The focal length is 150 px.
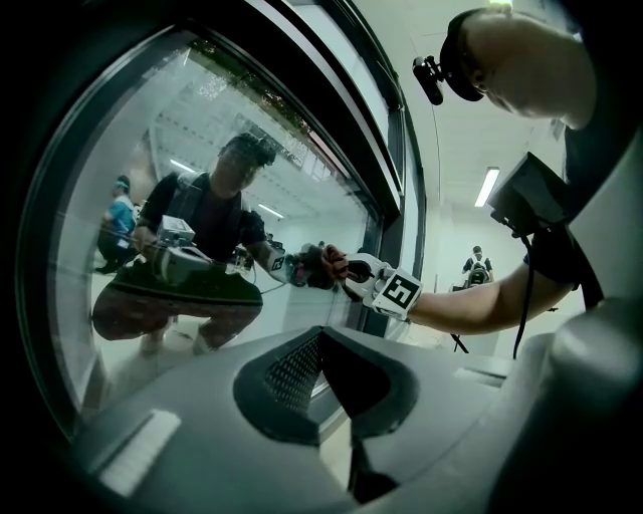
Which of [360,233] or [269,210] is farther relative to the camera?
[360,233]

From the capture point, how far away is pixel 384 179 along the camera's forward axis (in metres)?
0.469

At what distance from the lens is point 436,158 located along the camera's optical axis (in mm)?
1837

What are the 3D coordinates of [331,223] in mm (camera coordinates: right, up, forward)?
(31, 99, 475)

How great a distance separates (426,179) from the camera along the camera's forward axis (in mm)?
2365

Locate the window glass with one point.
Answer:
[202, 132]

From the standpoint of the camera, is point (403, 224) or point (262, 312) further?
point (403, 224)

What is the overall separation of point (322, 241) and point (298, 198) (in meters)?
0.146

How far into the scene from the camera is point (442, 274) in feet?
8.179

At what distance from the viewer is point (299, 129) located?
31.9 cm

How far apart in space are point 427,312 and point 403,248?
437 mm

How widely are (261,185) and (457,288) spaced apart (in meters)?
3.519

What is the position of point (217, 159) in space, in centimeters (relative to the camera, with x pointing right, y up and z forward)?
(-18.9, 17.4, 21.7)

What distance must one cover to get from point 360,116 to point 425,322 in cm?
53.6

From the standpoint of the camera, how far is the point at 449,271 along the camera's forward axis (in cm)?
244.9

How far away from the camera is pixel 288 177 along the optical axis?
33.8 centimetres

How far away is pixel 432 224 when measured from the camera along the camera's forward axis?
2736 millimetres

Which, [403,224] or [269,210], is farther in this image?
[403,224]
